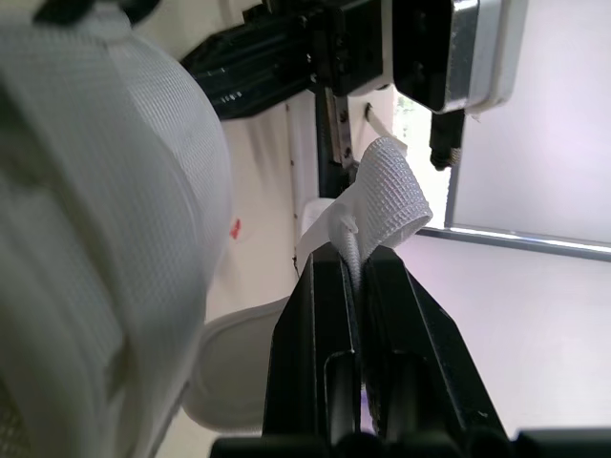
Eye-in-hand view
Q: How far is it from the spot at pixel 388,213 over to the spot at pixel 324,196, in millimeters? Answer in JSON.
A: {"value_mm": 239}
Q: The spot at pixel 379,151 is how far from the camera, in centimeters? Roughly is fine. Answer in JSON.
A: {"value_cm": 9}
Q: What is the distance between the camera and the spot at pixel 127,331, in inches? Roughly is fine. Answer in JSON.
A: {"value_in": 3}
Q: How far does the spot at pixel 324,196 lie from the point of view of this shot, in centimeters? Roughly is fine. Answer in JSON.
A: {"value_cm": 32}
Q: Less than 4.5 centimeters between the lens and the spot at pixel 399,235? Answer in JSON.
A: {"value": false}
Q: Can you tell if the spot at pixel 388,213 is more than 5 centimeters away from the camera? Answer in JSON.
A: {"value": true}
